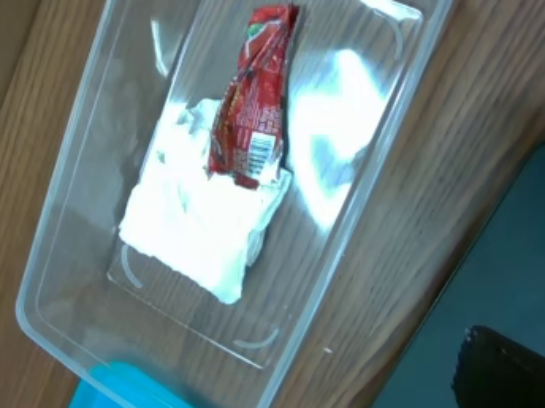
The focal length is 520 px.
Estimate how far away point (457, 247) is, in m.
0.343
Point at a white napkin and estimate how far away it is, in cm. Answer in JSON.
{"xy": [197, 219], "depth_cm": 40.2}
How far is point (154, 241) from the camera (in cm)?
42.3
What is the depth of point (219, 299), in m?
0.408
